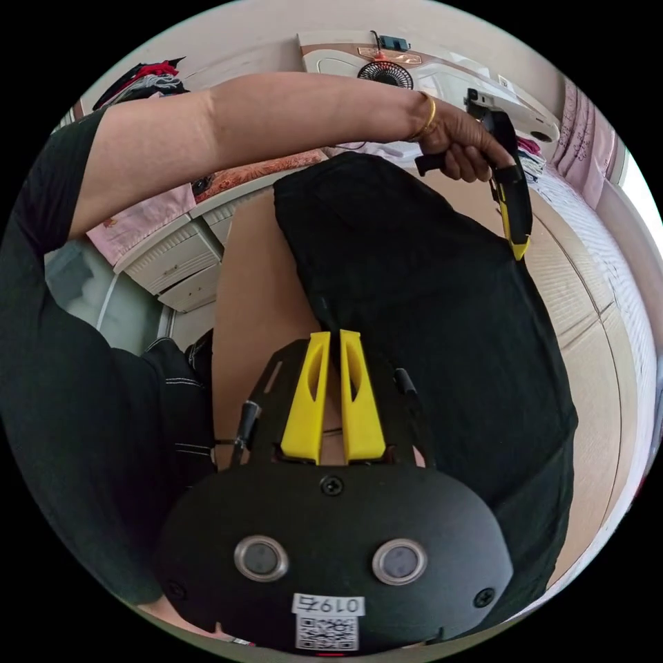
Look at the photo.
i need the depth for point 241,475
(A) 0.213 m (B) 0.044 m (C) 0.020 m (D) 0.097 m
(B) 0.044 m
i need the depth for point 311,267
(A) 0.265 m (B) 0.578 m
(A) 0.265 m
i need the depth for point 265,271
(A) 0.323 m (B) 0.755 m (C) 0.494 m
(A) 0.323 m
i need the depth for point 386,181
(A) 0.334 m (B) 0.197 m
(A) 0.334 m
